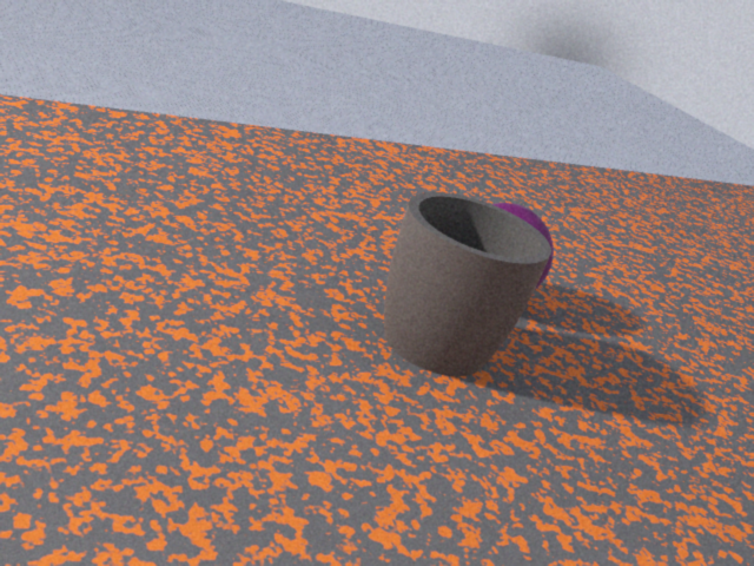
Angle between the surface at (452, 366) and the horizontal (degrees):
73
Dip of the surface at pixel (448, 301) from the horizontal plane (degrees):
86
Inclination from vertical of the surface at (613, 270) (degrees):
90
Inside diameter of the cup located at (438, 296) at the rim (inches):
1.8
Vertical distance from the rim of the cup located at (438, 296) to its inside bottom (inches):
1.9
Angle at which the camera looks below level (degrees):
26
